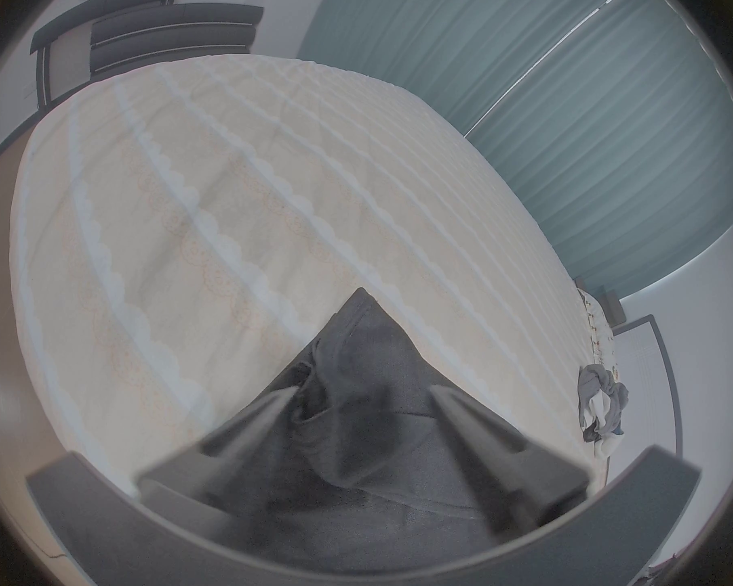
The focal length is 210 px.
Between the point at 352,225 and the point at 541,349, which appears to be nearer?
the point at 352,225

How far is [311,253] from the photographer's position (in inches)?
6.50

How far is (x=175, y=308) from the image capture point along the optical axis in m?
0.101

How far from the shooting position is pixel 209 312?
0.111 metres

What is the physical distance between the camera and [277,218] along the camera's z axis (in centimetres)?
16.0

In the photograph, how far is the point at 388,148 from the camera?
31.8 centimetres

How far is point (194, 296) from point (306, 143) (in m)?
0.220

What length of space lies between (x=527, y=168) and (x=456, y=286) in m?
1.385

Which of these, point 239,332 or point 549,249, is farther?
point 549,249

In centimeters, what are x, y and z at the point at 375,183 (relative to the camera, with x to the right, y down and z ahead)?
(1.2, -14.1, 24.9)

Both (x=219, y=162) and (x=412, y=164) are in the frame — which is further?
(x=412, y=164)

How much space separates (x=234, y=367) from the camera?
0.109 metres

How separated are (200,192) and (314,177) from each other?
11.3cm

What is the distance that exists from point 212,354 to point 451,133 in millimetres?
1032

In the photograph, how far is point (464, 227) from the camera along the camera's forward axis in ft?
1.076

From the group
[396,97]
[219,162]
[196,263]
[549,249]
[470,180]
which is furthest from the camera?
[549,249]

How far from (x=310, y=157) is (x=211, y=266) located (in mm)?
170

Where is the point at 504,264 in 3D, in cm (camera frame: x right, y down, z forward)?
(26.8, -5.3, 36.1)

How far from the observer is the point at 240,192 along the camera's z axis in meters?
0.151

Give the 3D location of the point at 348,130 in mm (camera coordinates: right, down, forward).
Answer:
(-29, -262, 282)

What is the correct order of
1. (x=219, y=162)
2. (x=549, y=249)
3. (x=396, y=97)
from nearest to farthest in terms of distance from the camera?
(x=219, y=162) → (x=396, y=97) → (x=549, y=249)

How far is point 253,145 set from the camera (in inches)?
6.91
